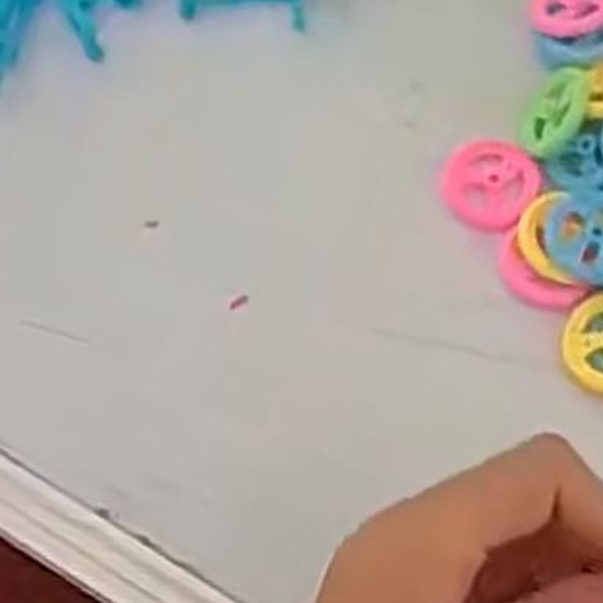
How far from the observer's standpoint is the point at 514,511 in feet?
0.862

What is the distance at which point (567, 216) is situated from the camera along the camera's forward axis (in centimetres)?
36.0

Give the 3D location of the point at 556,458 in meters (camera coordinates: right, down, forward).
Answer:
(0.056, 0.034, 0.268)

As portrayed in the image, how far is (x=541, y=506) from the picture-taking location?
0.865ft

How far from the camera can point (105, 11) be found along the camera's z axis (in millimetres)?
410

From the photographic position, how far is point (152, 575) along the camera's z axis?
346 millimetres

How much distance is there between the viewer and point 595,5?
1.262 ft

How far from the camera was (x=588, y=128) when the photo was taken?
1.195 feet

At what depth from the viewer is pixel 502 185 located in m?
0.376

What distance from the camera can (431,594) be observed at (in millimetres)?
258
